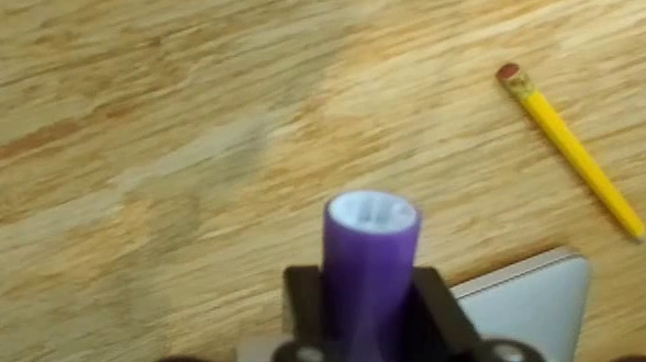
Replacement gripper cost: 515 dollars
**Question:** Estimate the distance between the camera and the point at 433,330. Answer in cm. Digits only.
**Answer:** 14.5

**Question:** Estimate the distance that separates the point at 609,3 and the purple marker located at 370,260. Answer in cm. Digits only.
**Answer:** 18.9

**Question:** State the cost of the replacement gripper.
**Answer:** 515 dollars

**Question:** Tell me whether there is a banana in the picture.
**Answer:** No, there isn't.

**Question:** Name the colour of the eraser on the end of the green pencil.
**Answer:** Reddish, but the pencil is yellow.

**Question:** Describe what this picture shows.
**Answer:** A gripper holds a purple cylindrical object with a white end above a wood-grain surface, where a yellow pencil and a flat silvery object with a rounded corner are lying.

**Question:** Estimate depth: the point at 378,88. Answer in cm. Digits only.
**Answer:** 28.2

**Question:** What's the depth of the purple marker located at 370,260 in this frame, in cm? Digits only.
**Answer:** 15.7

